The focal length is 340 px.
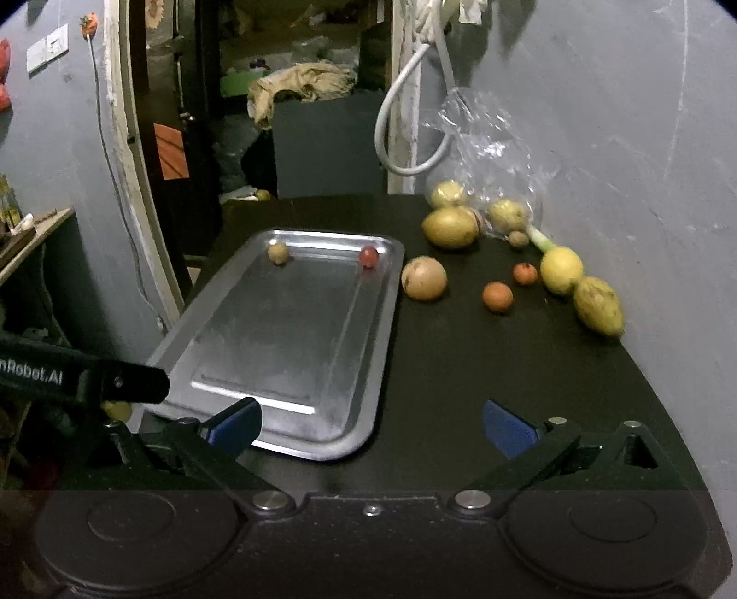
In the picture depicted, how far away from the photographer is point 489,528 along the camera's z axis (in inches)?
1.85

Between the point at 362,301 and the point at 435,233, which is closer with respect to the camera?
the point at 362,301

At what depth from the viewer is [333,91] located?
122.2 cm

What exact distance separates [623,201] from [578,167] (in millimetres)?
93

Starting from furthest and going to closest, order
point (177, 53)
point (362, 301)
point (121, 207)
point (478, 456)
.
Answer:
point (177, 53) > point (121, 207) > point (362, 301) > point (478, 456)

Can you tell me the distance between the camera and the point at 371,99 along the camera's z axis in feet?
3.346

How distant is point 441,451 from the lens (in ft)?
0.759

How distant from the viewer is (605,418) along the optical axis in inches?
9.68

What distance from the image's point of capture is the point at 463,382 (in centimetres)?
28.1

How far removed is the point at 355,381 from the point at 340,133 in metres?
1.068

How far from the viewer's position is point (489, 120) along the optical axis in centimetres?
45.9

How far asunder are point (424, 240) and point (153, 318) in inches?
38.17

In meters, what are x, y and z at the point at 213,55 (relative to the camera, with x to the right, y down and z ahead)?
(-0.860, -1.392, 1.276)

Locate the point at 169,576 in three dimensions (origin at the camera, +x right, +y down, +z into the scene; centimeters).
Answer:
(-2.9, 3.6, 3.1)

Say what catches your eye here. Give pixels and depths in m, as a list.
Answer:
- small red fruit (369, 256): 0.397 m
- white hose (406, 134): 0.763 m
- steel tray (295, 429): 0.243 m
- table (484, 369): 0.292 m
- round tan fruit (424, 278): 0.344 m
- small brown fruit (277, 253): 0.399 m

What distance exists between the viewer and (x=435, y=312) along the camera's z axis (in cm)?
34.9

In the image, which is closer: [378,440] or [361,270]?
[378,440]

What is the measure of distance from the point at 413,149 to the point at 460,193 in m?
0.392
